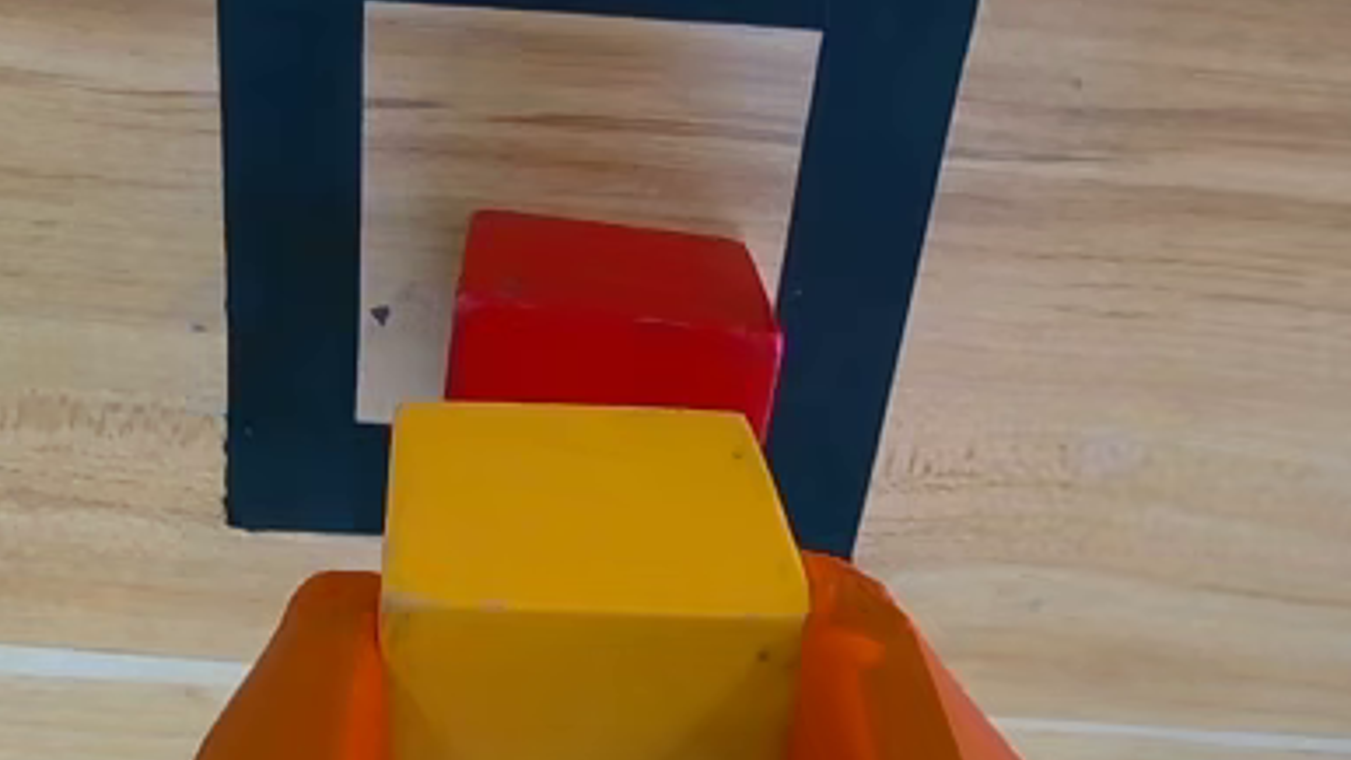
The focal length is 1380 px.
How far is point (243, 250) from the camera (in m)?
0.20
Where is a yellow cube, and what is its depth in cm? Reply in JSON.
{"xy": [596, 586], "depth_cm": 12.3}
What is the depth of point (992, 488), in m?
0.22
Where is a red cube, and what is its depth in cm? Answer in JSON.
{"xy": [579, 309], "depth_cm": 16.4}
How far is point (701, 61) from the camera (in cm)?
18.7
